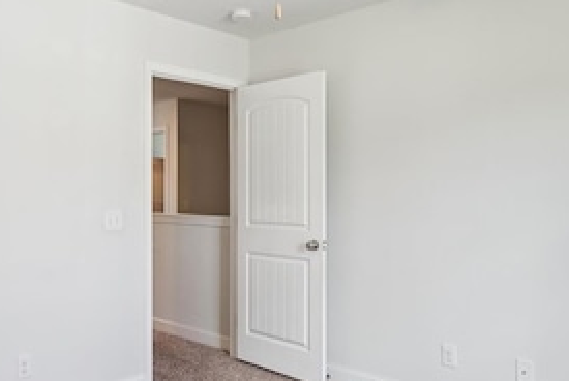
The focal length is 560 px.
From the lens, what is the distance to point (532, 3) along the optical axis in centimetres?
281

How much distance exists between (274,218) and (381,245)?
29.9 inches

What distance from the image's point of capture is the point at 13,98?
2737mm

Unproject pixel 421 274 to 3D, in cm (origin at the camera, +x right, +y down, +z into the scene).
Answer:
(75, 47, 319)

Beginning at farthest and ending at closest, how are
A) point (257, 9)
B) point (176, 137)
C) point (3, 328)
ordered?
point (176, 137)
point (257, 9)
point (3, 328)

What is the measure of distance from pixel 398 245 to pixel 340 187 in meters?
0.53

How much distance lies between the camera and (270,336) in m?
3.75

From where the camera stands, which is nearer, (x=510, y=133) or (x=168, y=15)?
(x=510, y=133)

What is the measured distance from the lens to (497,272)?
2907 mm

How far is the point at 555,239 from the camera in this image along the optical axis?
108 inches

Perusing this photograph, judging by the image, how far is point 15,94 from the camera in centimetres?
275

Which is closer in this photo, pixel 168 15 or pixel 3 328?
pixel 3 328

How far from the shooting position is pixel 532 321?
9.19 feet

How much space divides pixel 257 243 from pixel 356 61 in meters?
1.37

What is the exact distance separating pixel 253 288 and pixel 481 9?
7.32 ft

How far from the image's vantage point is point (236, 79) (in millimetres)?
3950

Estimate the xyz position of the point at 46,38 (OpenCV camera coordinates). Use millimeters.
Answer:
(-1272, -807, 2880)

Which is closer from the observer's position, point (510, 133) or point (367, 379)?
point (510, 133)

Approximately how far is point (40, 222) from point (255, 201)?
1475mm

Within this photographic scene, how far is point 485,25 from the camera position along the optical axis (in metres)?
2.96

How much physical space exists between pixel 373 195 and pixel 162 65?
5.05 ft

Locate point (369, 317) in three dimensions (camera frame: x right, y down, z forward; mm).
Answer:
(500, 772, 3409)

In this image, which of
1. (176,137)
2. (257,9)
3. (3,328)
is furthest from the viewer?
(176,137)
